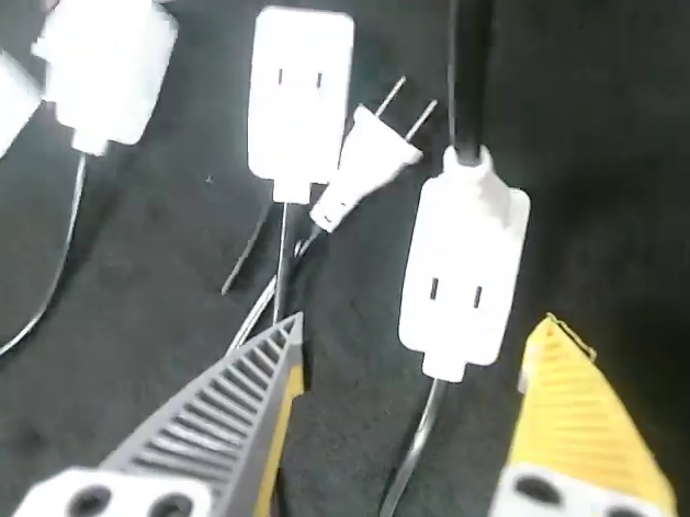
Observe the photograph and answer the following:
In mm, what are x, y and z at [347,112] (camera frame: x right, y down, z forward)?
(1, -50, 170)

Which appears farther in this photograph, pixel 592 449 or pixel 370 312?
pixel 370 312

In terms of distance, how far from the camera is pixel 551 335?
0.11 m

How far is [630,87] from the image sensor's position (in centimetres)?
14.7

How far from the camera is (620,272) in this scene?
0.15 metres

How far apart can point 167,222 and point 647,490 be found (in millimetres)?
168

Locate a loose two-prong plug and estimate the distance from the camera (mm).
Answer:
(372, 159), 159 mm

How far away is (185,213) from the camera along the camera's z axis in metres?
0.19

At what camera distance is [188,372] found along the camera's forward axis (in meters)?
0.19

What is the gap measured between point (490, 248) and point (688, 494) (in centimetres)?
8.9

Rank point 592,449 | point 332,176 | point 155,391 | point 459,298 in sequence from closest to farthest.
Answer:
1. point 592,449
2. point 459,298
3. point 332,176
4. point 155,391

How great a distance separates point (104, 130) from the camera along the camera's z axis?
7.10 inches

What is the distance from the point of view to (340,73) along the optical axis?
0.15 m

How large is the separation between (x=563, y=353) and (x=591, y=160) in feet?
0.23

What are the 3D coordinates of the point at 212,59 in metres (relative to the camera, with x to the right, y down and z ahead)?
(-0.050, -0.075, 0.187)

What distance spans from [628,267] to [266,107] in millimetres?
118

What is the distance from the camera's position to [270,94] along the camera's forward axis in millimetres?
156

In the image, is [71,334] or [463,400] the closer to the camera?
[463,400]
